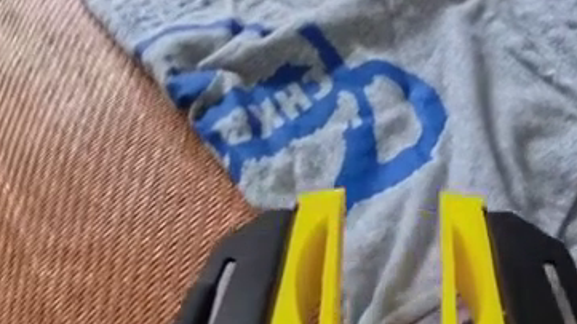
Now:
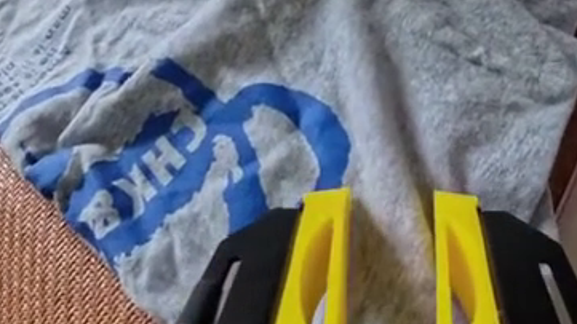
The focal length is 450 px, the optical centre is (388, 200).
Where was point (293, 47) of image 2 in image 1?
[410, 40]
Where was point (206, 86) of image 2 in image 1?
[338, 53]
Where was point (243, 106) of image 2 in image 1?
[366, 74]
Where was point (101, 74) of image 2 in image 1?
[241, 25]
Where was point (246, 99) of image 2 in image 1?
[369, 69]
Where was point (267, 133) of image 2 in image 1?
[384, 97]
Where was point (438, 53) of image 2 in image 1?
[521, 67]
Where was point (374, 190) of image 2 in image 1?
[461, 149]
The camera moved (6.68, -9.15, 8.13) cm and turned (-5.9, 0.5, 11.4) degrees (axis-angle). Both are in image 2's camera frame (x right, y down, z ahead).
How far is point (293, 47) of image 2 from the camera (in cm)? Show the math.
In image 1: (410, 40)
Lens distortion: too large to triangulate
Depth by eye ≈ 38.5 cm
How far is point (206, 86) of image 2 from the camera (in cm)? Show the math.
In image 1: (338, 53)
Lens distortion: too large to triangulate
Depth by eye ≈ 37.6 cm
